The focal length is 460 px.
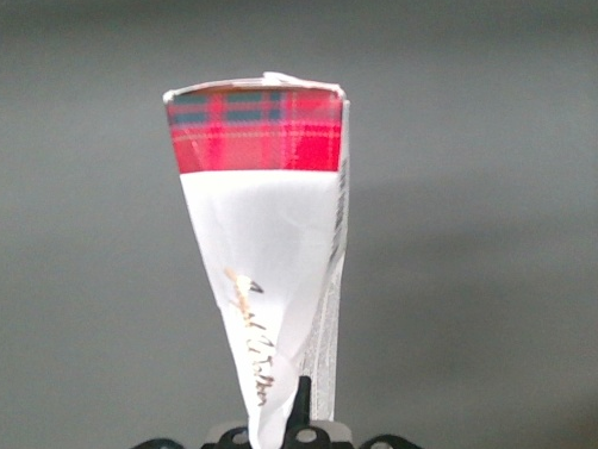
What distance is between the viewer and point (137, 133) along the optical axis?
53.4 cm

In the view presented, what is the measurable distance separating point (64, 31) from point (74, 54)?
2.4 cm

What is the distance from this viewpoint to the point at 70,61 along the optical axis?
1.719 ft

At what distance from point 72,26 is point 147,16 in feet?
0.271

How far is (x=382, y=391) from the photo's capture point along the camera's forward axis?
1.876 ft

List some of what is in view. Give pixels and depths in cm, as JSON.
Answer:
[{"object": "box", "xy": [272, 244], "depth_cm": 10.8}]

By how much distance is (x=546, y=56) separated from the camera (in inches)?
20.11

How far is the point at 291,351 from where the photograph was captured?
0.376 feet

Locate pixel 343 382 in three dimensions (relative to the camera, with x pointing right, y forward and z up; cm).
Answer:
(5.6, 57.1, -20.0)

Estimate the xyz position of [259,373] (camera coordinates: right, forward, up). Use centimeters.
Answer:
(-1.0, 11.4, -3.7)

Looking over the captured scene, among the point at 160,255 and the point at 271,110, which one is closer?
the point at 271,110

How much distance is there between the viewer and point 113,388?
57.9 centimetres

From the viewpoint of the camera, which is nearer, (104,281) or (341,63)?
(341,63)

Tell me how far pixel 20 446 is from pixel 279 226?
26.35 inches

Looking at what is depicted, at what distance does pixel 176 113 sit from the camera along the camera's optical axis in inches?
4.18

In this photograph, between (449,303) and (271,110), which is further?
(449,303)

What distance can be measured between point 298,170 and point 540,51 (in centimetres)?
51.9

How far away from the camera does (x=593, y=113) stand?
51.8 cm
